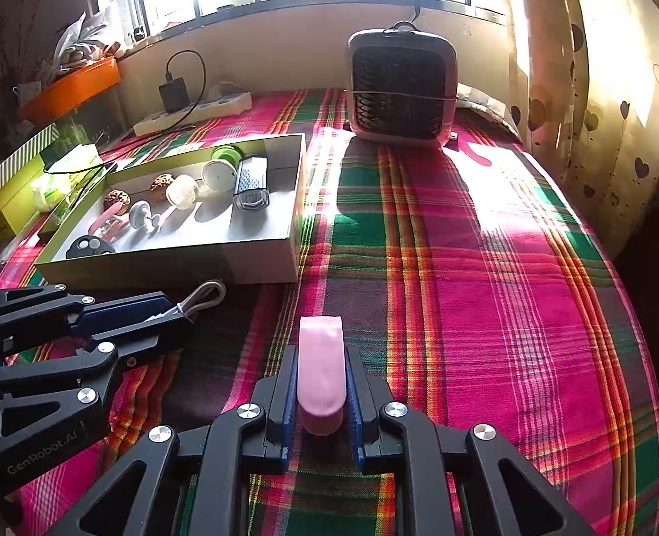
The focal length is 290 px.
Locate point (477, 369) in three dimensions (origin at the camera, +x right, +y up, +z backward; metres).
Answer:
(0.077, -0.052, -0.130)

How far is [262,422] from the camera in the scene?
7.3 cm

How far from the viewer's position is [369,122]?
28.5 cm

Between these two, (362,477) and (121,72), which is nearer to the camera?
(362,477)

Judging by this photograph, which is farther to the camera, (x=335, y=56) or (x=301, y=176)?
(x=335, y=56)

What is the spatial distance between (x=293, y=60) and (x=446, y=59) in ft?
1.30

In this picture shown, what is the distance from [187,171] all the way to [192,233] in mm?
95

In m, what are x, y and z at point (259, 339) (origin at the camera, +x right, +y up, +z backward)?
(-0.038, -0.039, -0.151)

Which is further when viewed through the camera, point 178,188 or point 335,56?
point 335,56

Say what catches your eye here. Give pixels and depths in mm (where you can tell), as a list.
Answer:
- power strip [213,109]: 431 mm
- heater [402,91]: 247 mm
- box [224,259]: 157 mm
- pink clip [319,375]: 99 mm
- cable [220,288]

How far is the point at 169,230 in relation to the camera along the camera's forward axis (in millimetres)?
220

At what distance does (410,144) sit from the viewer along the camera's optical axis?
0.29 metres

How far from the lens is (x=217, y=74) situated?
49.5cm

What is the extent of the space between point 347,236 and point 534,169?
0.905ft

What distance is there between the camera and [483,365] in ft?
0.43

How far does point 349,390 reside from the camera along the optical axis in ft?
0.30

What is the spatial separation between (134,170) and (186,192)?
0.10 meters

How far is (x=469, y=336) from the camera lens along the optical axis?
0.471 ft
